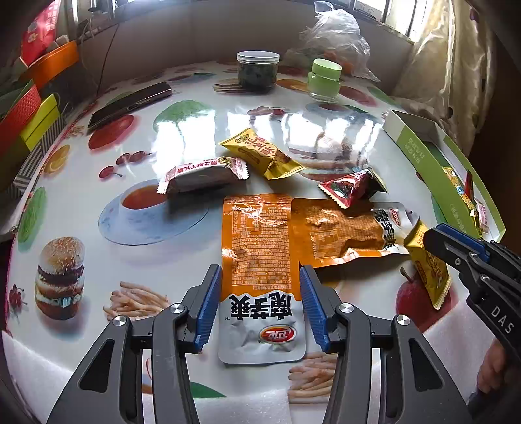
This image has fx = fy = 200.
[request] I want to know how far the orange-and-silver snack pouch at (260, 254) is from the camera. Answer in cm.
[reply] About 12.8 cm
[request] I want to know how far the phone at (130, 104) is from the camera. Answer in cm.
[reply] About 24.1 cm
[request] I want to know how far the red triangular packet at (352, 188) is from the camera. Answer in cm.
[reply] About 14.8 cm
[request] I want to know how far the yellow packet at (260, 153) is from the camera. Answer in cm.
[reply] About 16.3 cm
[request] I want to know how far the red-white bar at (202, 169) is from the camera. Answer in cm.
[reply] About 15.0 cm
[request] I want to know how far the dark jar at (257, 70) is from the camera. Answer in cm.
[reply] About 25.4 cm
